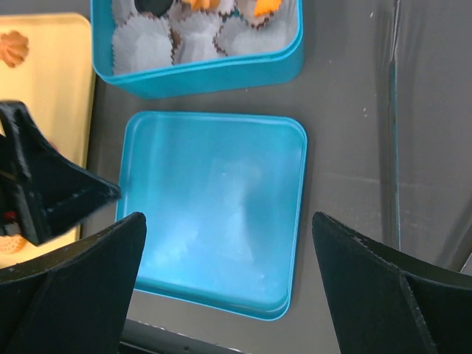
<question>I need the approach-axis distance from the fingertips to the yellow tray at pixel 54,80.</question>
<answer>225 mm</answer>
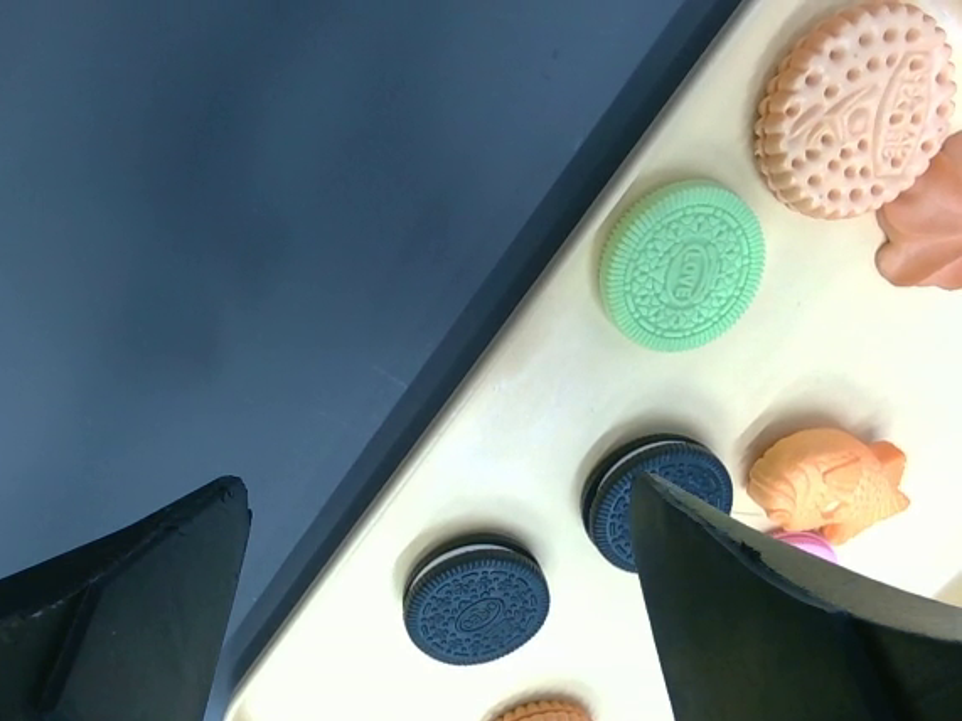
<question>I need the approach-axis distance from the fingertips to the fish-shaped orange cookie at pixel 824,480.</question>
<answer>28 mm</answer>
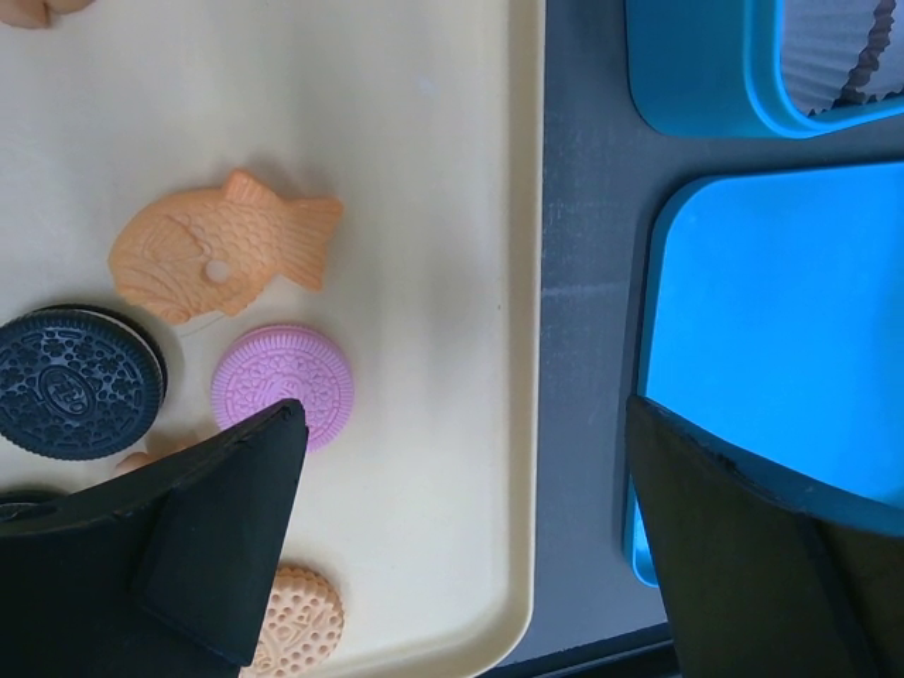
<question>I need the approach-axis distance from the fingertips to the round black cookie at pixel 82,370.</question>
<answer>9 mm</answer>
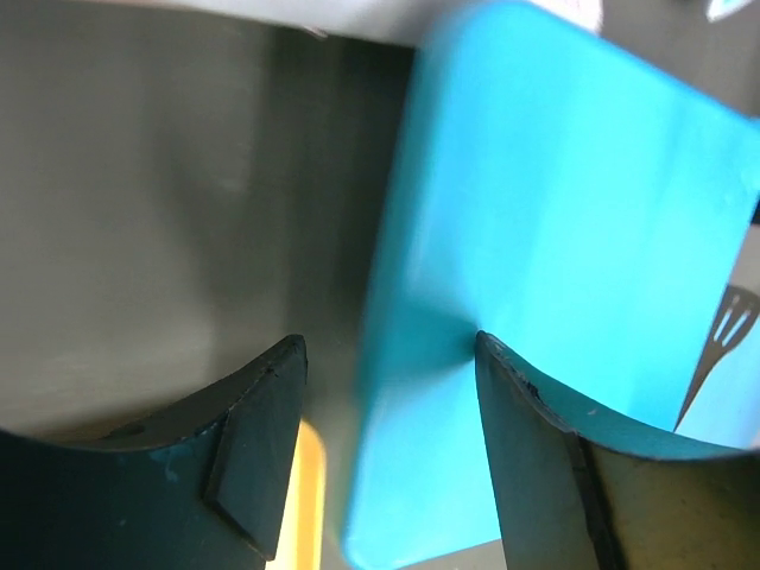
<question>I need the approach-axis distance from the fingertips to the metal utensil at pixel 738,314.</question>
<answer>173 mm</answer>
